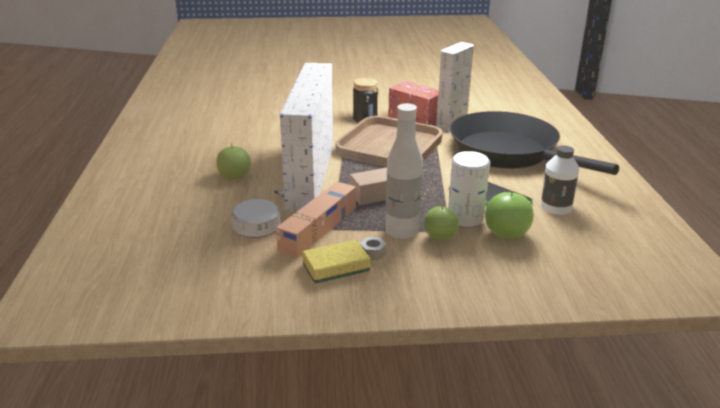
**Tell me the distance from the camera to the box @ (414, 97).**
158 cm

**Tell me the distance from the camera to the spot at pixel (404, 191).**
113 cm

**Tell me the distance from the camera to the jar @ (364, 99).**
160 cm

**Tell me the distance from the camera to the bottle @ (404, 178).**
112 cm

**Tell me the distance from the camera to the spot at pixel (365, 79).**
162 cm

